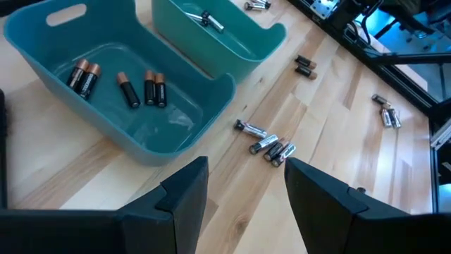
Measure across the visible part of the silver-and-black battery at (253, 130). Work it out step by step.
Real size ~ 5.0 cm
Opposite edges: (235, 123), (265, 135)
Size in pixels = sqrt((265 - 235)**2 + (135 - 123)**2) = 32 px
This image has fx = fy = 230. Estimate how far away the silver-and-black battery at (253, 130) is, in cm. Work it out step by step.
Distance from the camera = focal length * real size / size in pixels = 230 * 5.0 / 32 = 35.9 cm
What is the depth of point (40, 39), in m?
0.236
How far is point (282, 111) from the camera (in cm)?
40.1
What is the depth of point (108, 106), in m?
0.278
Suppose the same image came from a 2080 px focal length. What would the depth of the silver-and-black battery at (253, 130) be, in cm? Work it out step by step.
Distance from the camera = focal length * real size / size in pixels = 2080 * 5.0 / 32 = 325.0 cm
